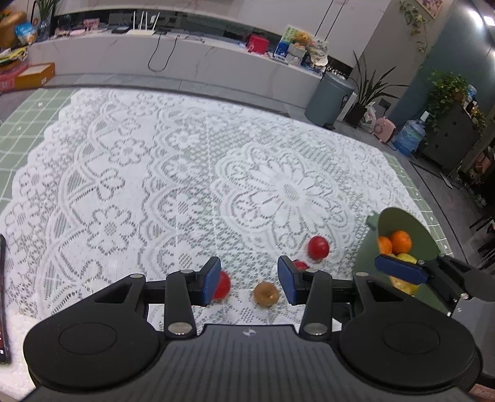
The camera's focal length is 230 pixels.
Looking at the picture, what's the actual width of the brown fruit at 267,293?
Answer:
2.8 centimeters.
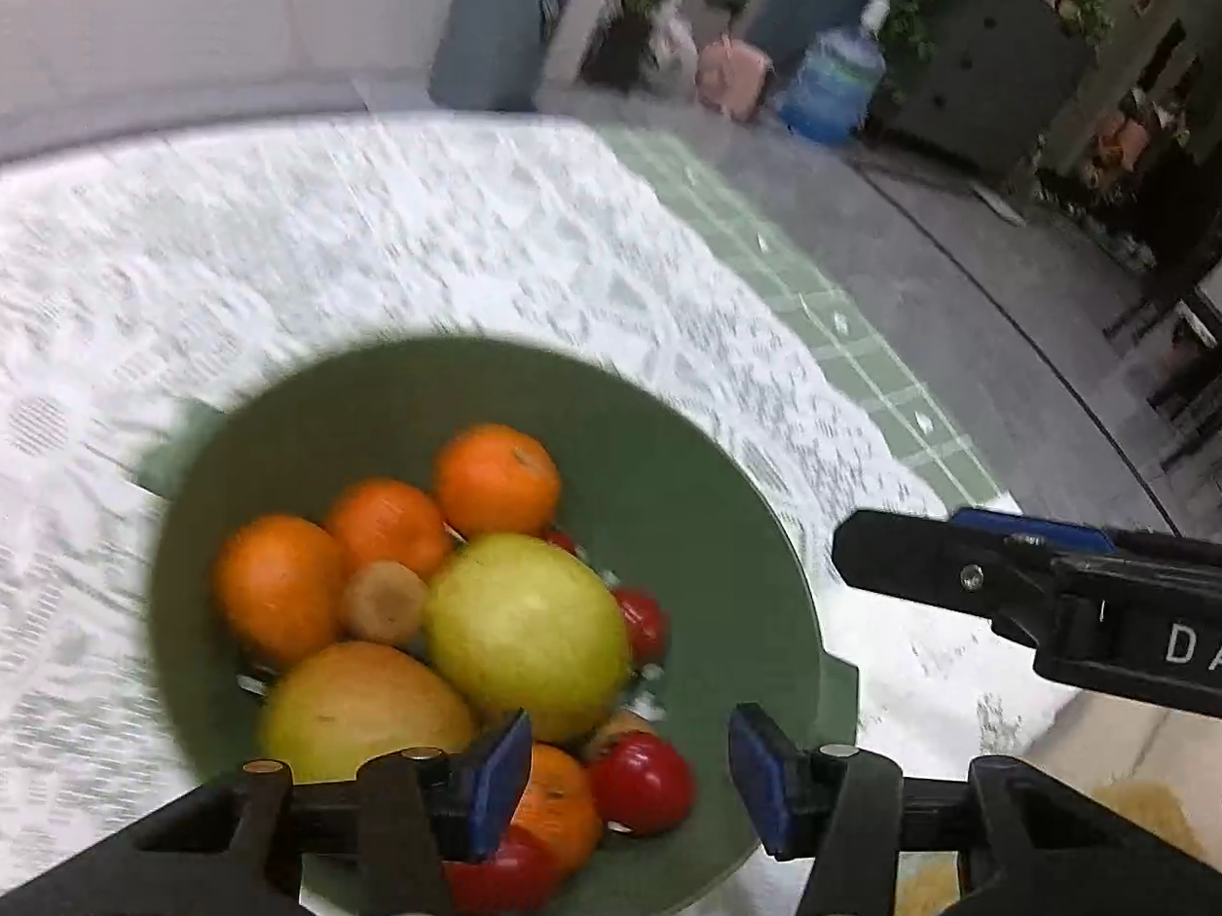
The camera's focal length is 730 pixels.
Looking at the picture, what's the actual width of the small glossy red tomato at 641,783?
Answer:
3.0 centimeters.
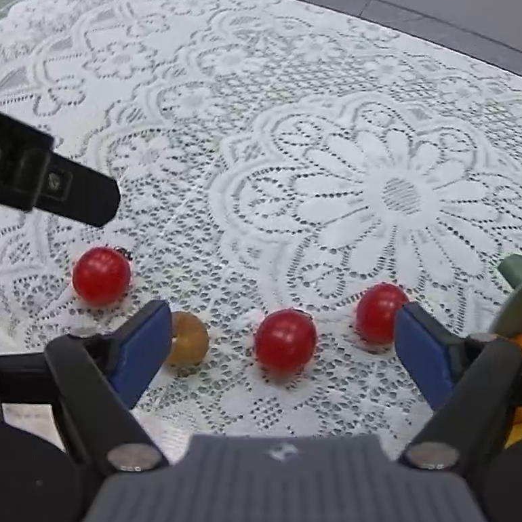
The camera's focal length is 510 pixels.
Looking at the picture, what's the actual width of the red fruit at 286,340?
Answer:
3.1 centimeters.
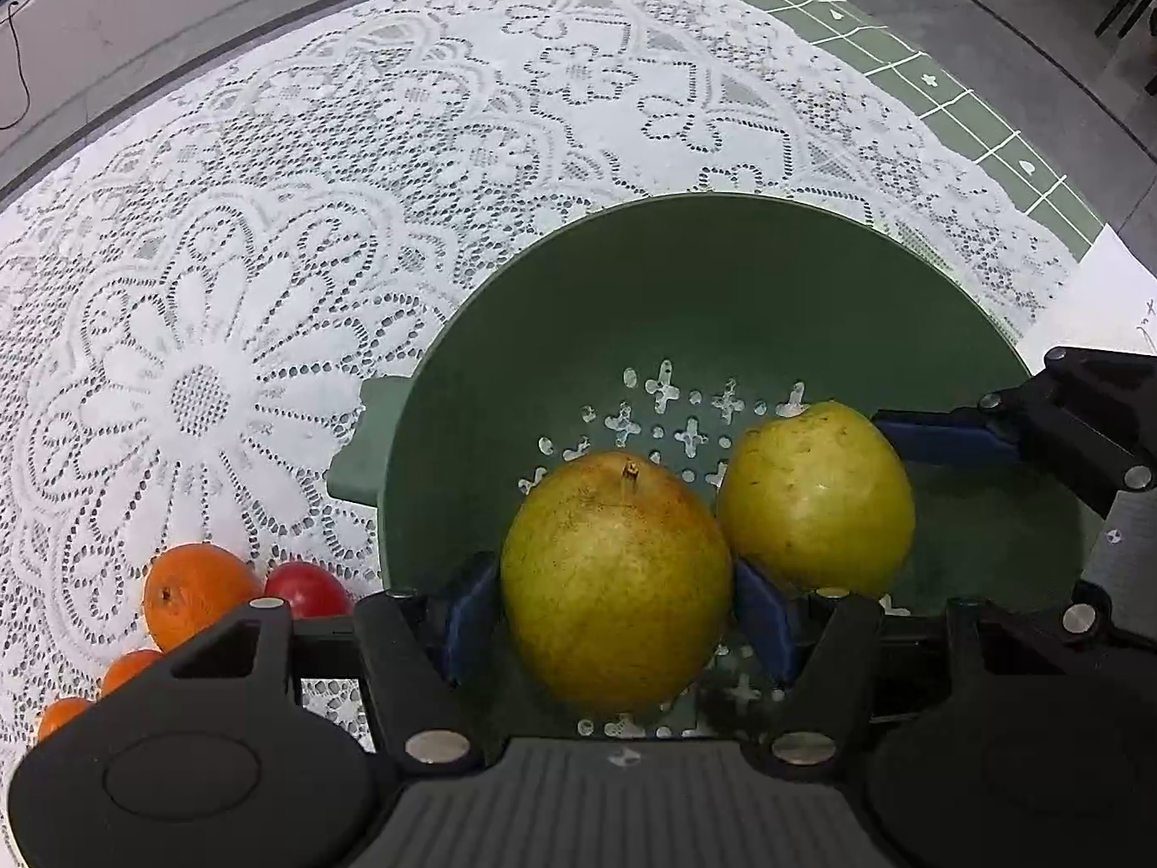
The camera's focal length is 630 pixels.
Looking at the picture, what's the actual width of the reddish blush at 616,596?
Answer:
5.3 centimeters.
